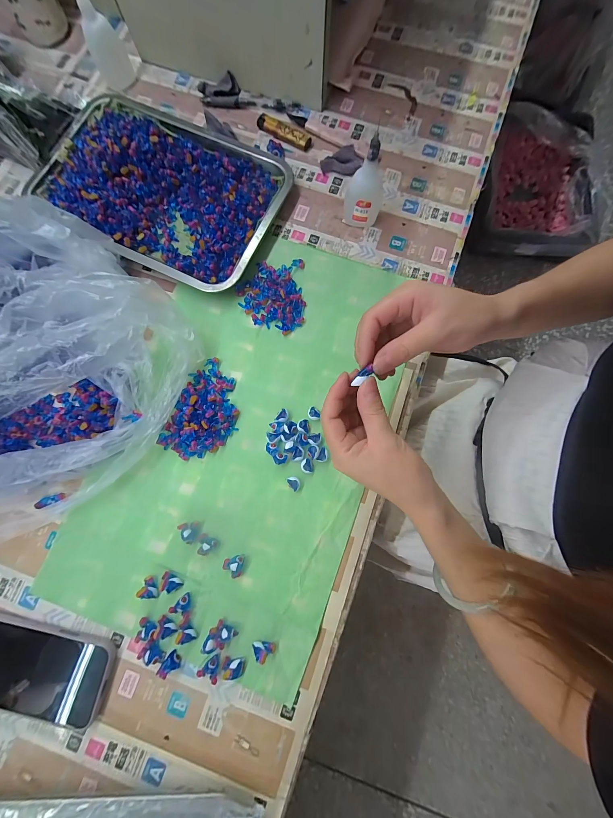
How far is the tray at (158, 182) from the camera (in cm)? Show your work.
Edges: (62, 139), (263, 240)
True span ~ 29.2 cm
Apparent span = sqrt((263 - 62)**2 + (240 - 139)**2) = 225 px
Focal length ~ 290 px
Depth = focal length * true span / apparent span = 290 * 29.2 / 225 = 37.6 cm
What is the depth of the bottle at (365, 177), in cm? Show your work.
Edges: (377, 128), (357, 228)
True span ~ 11.9 cm
Apparent span = sqrt((377 - 357)**2 + (228 - 128)**2) = 102 px
Depth = focal length * true span / apparent span = 290 * 11.9 / 102 = 33.8 cm
